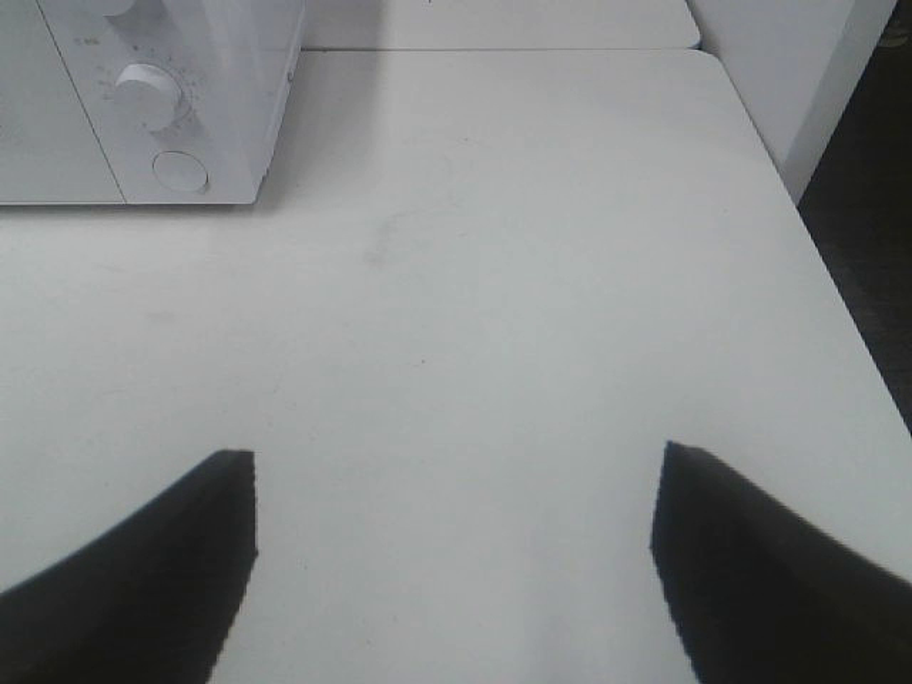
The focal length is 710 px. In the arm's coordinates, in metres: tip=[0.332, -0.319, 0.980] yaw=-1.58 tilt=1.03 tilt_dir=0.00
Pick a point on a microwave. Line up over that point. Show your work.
Microwave: pixel (158, 86)
Going straight down, the gripper lands: below the image
Error right in the image ≈ -0.172 m
Error up in the image ≈ 0.323 m
Image right, in the arm's axes = (cos(yaw), sin(yaw)) = (cos(-1.58), sin(-1.58)) = (-0.009, -1.000)
Image up, in the arm's axes = (-sin(yaw), cos(yaw)) = (1.000, -0.009)
Move = error right * image right + error up * image up = -0.172 * (-0.009, -1.000) + 0.323 * (1.000, -0.009) = (0.325, 0.169) m
Target = tip + move = (0.332, -0.319) + (0.325, 0.169) = (0.657, -0.150) m
Distance to move = sqrt(0.325^2 + 0.169^2) = 0.366 m
Already lined up (within 0.02 m)? 0.366 >= 0.02, so no
